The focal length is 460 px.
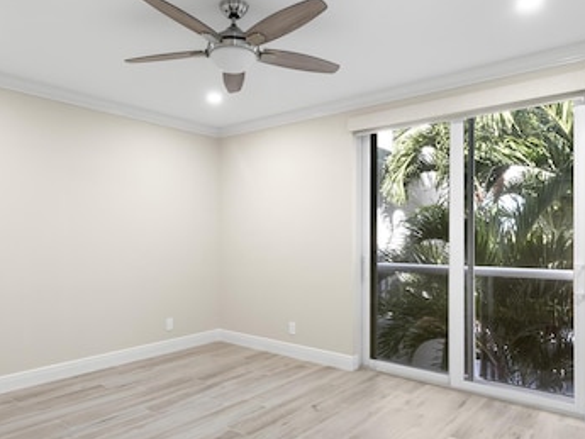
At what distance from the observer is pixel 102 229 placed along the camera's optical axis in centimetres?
417

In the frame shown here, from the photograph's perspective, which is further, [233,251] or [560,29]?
[233,251]

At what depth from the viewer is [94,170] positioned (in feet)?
13.5

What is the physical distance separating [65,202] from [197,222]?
1.58 metres

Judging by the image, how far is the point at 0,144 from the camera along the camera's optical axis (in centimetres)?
345

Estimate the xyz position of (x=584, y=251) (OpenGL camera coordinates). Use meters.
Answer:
(1.93, -0.23, -3.34)

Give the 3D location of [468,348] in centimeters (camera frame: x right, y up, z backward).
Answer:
(140, -106, -386)

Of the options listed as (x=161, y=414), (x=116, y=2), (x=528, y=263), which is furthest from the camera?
(x=528, y=263)

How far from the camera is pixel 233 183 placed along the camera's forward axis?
5296 millimetres

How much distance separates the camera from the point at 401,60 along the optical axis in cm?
352

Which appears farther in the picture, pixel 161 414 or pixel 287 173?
pixel 287 173

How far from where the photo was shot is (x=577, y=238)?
134 inches

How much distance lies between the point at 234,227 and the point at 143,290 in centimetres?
130

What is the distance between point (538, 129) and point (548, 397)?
6.47ft

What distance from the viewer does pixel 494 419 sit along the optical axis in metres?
3.25

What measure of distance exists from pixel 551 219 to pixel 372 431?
2.02 metres

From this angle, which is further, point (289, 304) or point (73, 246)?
point (289, 304)

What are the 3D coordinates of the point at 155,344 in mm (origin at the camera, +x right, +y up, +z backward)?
(-1441, -1305, -4540)

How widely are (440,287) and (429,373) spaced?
0.75 meters

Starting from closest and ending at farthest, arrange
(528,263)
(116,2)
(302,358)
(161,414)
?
(116,2) < (161,414) < (528,263) < (302,358)

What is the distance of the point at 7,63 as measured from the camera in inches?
128

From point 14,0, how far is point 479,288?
12.4ft

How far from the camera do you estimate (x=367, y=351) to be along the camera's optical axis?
4406mm
